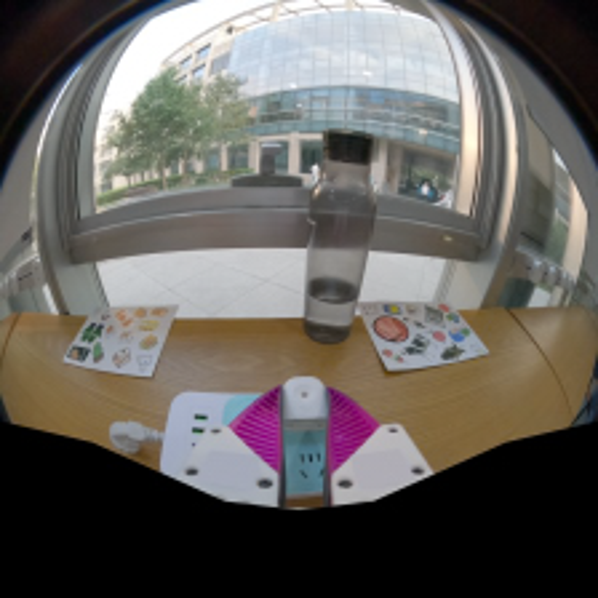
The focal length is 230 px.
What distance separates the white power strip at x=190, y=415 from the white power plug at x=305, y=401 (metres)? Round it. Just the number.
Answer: 0.11
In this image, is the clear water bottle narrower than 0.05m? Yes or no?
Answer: No
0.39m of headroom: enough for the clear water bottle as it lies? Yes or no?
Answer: Yes
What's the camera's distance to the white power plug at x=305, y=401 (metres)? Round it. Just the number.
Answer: 0.14
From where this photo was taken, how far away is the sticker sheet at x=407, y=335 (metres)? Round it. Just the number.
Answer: 0.32
